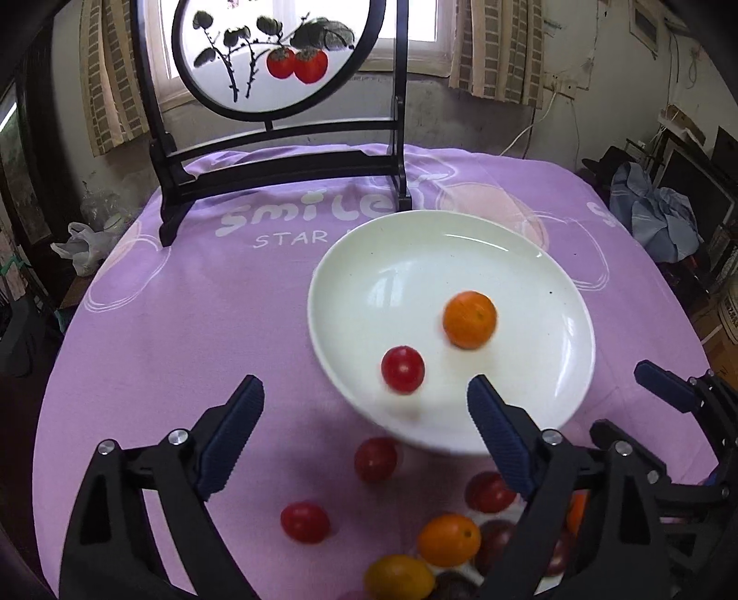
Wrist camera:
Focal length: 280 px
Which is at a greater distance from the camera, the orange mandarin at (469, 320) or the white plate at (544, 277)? white plate
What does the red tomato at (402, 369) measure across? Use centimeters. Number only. 3.2
